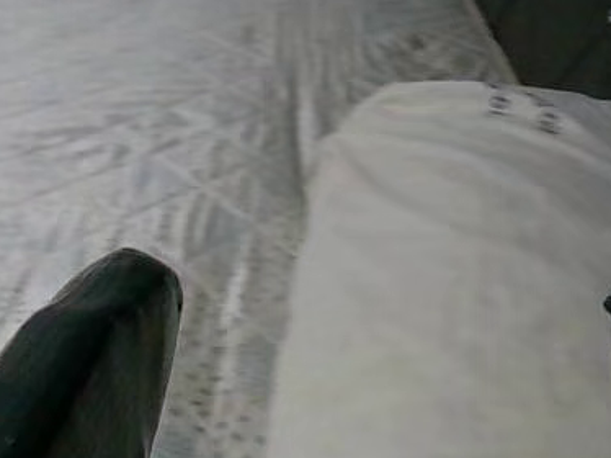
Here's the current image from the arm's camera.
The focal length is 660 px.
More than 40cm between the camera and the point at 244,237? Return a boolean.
true
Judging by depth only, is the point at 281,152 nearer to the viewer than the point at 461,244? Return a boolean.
false
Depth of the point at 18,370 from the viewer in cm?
6.8cm
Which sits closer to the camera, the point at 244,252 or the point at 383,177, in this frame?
the point at 383,177
